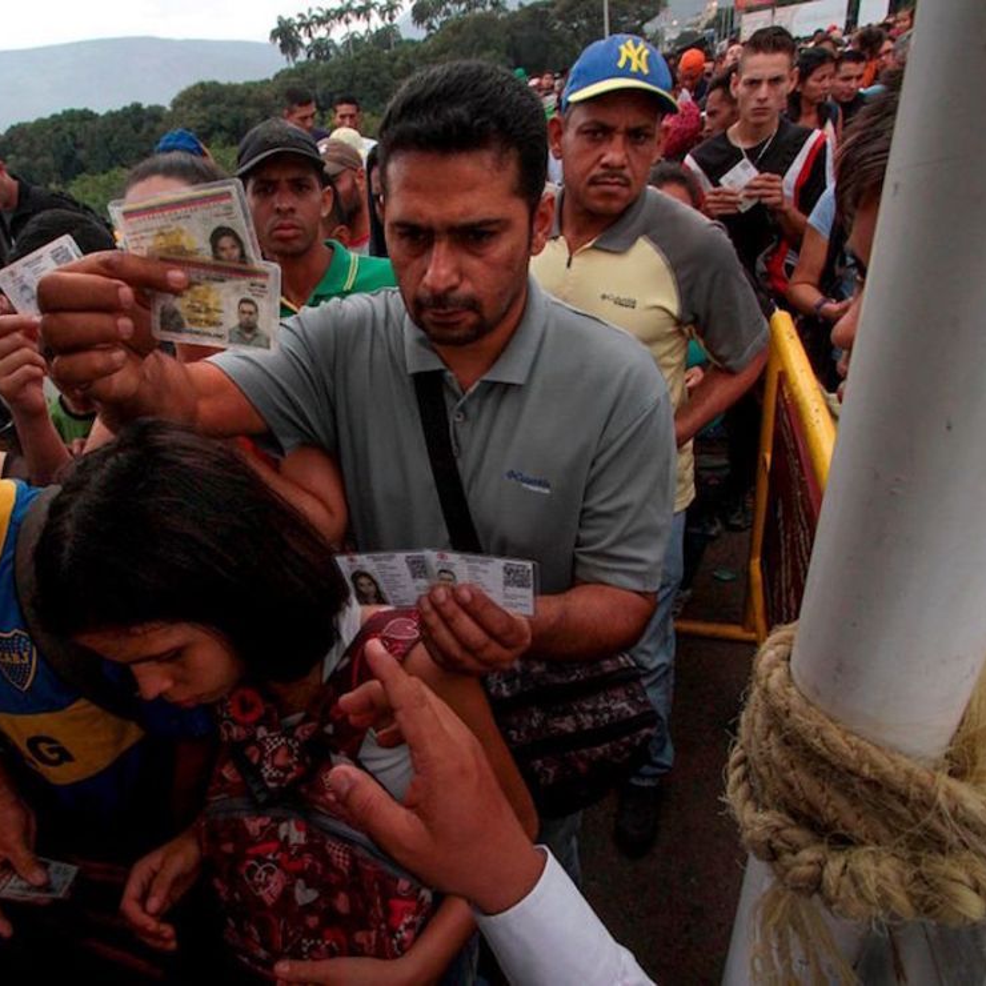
In this image, the depth of the blue baseball cap @ <618, 71> is roughly 5 ft.
